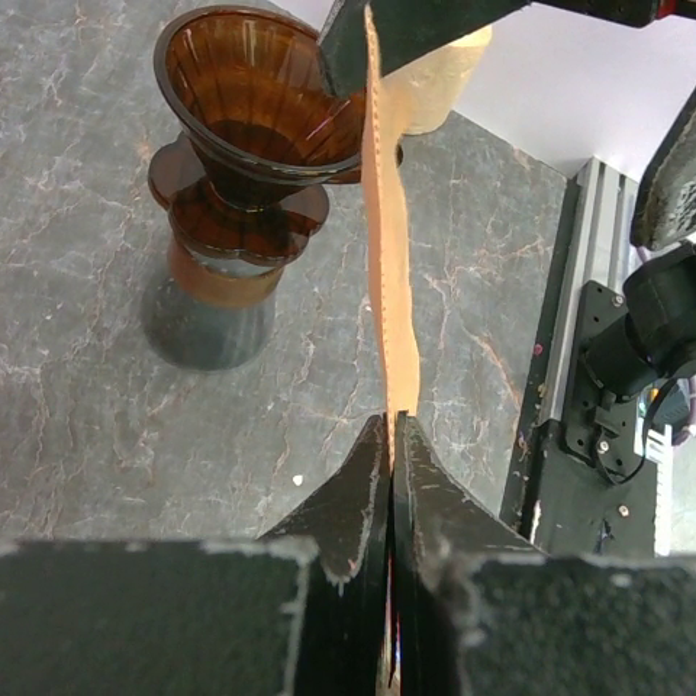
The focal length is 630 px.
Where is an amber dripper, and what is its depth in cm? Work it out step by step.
Position in the image: (222, 199)
Edges: (150, 183), (324, 190)
Size in pixels = √((324 - 150)² + (190 - 183)²) = 174 px
Real size ≈ 9.2 cm
Distance from the camera = focal length × real size / size in pixels = 630 × 9.2 / 174 = 33.3 cm
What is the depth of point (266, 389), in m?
0.443
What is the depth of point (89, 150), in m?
0.478
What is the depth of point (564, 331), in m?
0.584
